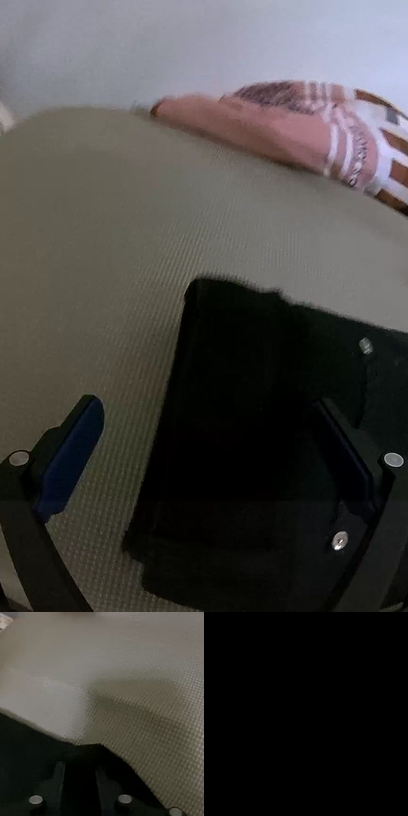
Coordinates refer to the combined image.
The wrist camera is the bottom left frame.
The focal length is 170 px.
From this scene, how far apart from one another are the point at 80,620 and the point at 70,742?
0.714 ft

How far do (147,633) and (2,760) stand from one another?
0.201 meters

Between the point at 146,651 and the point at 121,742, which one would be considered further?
the point at 146,651

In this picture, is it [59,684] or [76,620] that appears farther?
[76,620]

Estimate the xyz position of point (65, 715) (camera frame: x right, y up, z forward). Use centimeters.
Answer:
(-3.4, -0.2, 15.4)

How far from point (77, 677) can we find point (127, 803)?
138 millimetres

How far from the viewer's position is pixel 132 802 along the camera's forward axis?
7.5 centimetres

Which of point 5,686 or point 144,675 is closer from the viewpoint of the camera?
point 144,675

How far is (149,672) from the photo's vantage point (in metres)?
0.142

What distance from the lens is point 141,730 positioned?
11.9cm

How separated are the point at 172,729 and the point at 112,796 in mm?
61

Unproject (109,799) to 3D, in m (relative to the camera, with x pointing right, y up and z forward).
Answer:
(0.005, -0.043, 0.079)

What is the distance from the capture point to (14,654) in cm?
30.7

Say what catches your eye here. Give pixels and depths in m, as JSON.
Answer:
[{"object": "pants", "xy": [2, 751], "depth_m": 0.142}]

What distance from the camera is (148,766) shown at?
0.339 feet

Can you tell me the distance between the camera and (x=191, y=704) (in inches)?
4.43

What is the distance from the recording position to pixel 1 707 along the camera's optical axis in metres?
0.214

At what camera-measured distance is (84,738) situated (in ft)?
0.435
